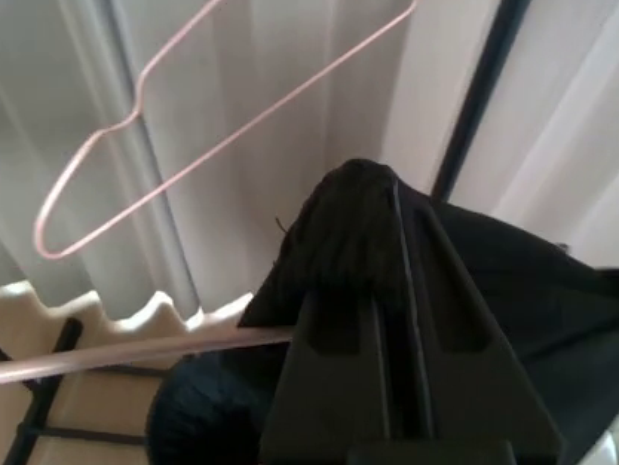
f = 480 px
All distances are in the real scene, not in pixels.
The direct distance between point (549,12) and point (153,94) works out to 563 mm.
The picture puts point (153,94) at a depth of 744 mm.
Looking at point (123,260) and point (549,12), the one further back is point (123,260).
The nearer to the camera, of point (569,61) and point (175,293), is point (569,61).
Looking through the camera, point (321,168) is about 864 mm away.
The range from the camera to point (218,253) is 1118 mm.
